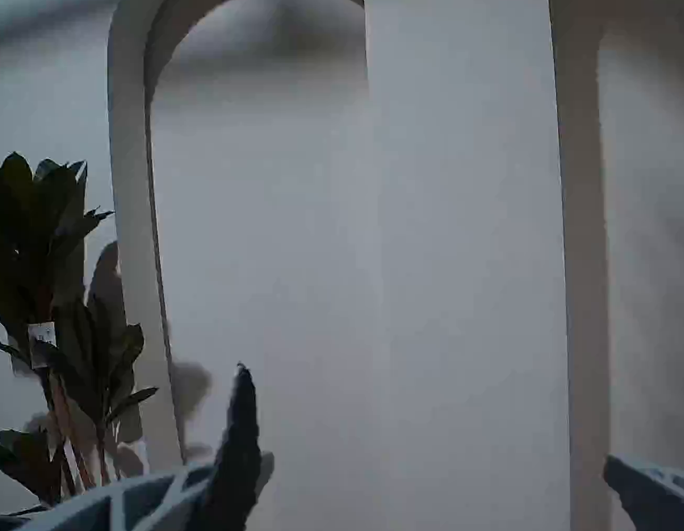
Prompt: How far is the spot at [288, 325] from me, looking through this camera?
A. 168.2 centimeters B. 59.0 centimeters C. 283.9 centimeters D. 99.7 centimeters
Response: A

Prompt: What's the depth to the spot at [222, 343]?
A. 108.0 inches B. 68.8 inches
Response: B

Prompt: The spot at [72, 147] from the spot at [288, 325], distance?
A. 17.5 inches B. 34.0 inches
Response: B

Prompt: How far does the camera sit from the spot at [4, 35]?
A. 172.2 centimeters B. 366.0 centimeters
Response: A

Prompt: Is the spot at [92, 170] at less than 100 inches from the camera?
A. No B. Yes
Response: B

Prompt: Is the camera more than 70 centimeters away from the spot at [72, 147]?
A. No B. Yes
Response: B

